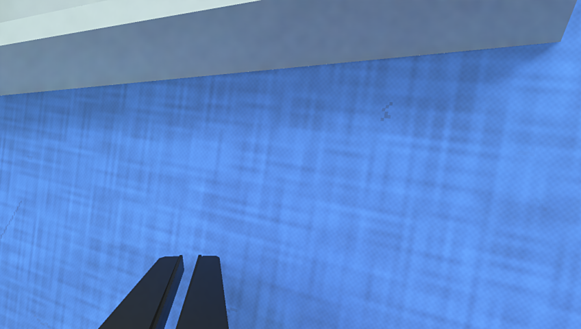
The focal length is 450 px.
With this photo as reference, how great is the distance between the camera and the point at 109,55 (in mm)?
100

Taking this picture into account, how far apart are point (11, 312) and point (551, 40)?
0.177 meters

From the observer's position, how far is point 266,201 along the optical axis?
0.111 metres

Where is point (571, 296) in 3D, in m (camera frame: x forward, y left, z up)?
(0.083, -0.052, -0.024)

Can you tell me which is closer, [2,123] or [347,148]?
[347,148]

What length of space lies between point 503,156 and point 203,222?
0.244ft

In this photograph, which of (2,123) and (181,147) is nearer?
(181,147)

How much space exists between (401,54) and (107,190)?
3.69 inches

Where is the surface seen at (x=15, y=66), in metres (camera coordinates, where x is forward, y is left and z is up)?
(0.112, 0.069, 0.025)

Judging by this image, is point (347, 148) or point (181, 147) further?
point (181, 147)

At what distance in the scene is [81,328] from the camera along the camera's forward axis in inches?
5.47

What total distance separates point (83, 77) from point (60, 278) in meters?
0.066

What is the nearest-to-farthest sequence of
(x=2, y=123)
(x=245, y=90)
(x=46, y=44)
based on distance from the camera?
(x=46, y=44), (x=245, y=90), (x=2, y=123)

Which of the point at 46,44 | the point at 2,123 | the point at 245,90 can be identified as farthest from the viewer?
the point at 2,123

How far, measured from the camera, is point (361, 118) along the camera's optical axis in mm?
101

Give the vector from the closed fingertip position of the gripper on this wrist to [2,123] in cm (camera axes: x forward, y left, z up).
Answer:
(5.1, 7.8, 3.8)

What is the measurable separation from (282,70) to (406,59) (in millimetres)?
30

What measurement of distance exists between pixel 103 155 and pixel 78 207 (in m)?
0.019

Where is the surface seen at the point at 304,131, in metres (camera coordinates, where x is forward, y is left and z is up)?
(0.107, -0.003, 0.008)

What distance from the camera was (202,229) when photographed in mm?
120

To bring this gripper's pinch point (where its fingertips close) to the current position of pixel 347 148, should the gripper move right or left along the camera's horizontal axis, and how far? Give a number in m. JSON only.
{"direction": "right", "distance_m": 0.037}

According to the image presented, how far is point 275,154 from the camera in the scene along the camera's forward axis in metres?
0.111

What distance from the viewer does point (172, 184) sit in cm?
12.4

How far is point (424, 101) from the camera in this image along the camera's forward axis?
95mm

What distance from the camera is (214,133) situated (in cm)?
11.9

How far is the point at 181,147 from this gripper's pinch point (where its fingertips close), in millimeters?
33
